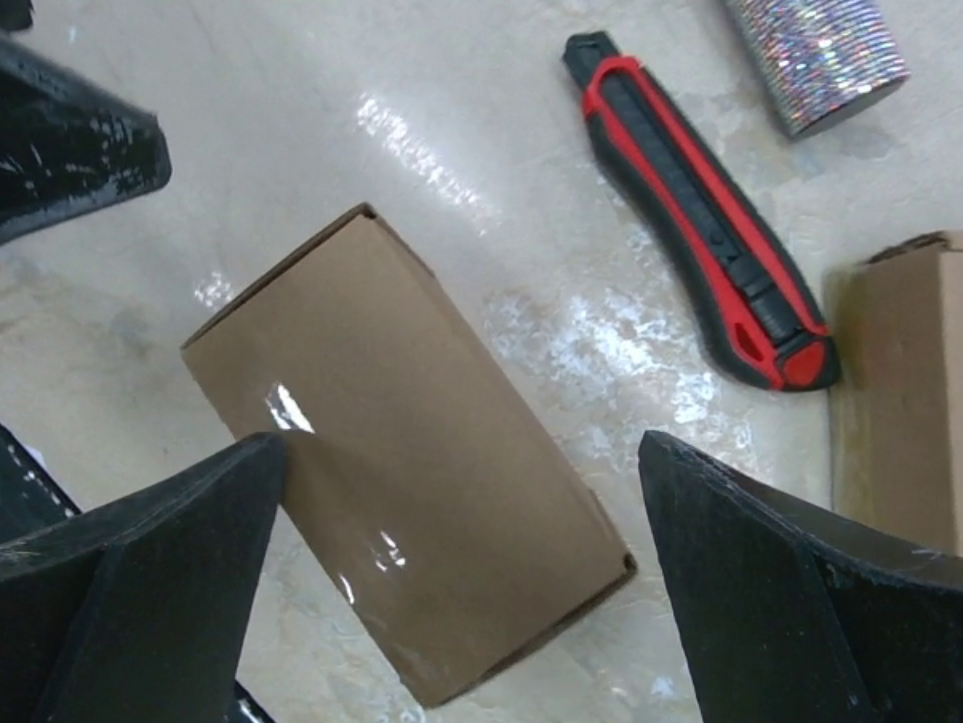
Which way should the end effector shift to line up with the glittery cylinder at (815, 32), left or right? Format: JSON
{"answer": "right"}
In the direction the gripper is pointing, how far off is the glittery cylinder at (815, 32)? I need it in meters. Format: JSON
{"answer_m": 0.141}
